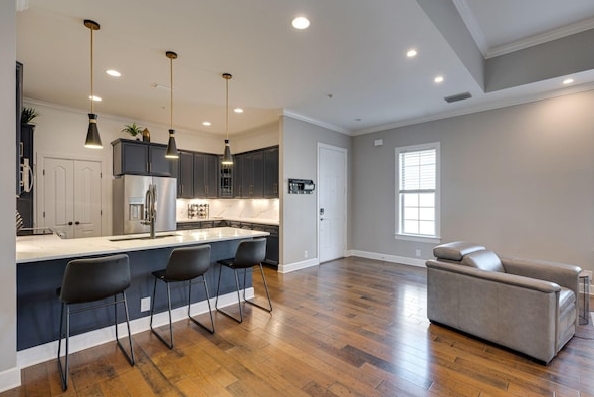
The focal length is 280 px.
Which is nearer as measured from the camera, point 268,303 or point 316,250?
point 268,303

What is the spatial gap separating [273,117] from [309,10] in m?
3.20

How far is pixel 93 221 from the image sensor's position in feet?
16.9

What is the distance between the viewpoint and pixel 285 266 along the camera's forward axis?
510cm

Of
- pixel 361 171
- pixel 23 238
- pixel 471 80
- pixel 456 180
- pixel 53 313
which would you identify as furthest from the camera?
pixel 361 171

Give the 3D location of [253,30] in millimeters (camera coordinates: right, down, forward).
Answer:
(-412, -1588, 2680)

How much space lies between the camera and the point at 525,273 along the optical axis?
9.96 ft

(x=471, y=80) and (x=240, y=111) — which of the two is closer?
(x=471, y=80)

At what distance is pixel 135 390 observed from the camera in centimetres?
198

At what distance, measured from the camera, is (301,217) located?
542cm

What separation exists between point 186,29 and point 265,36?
2.44 ft

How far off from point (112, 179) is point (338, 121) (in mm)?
4593

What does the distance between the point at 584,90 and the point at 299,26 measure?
4172mm

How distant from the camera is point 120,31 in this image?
2675mm

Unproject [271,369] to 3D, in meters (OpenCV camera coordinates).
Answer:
(-0.20, 1.37, 2.25)

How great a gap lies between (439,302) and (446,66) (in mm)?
2743

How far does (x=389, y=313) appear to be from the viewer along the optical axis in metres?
3.37

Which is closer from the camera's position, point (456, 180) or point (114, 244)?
point (114, 244)

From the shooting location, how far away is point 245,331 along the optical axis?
291cm

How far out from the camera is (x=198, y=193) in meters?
6.52

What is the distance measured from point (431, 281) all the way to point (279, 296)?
1.96 metres

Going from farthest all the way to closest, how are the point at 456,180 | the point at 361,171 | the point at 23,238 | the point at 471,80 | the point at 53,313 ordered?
the point at 361,171
the point at 456,180
the point at 471,80
the point at 23,238
the point at 53,313

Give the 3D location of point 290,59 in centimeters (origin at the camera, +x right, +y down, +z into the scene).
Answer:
(-7, -159, 326)
